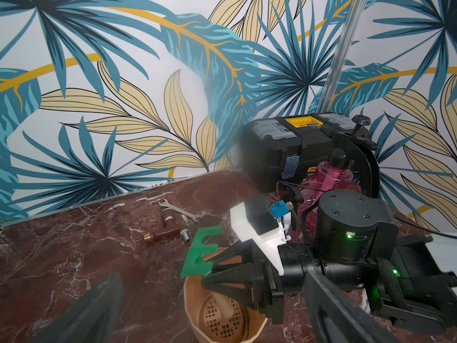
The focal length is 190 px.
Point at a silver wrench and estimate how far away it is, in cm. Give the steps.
Pixel: (198, 217)
Edges: (159, 200), (200, 219)
Apparent size = sqrt((200 - 159)^2 + (219 - 200)^2) = 45 px
Real size: about 14.6 cm
Distance from the camera = focal length * real size / apparent size = 190 * 14.6 / 45 = 61.6 cm
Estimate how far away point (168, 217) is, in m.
0.530
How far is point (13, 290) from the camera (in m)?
0.406
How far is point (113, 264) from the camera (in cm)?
45.6
